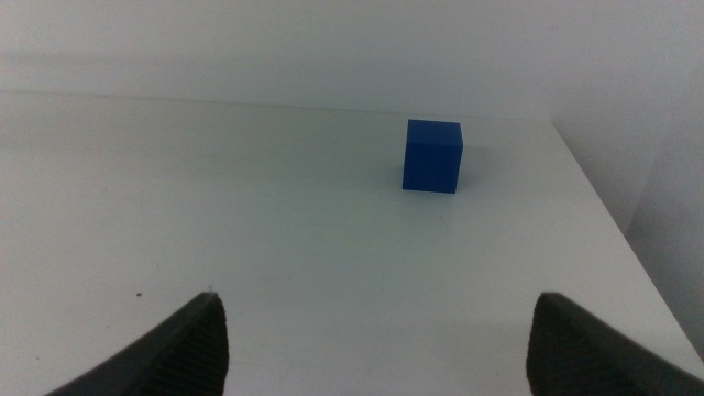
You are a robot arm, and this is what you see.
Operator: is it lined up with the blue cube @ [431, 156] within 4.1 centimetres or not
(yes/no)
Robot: No
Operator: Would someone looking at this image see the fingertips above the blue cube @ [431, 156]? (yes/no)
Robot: No.
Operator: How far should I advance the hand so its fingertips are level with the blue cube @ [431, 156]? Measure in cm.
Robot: Approximately 33.2 centimetres.
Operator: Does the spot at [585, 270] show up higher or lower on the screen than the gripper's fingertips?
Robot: Higher.
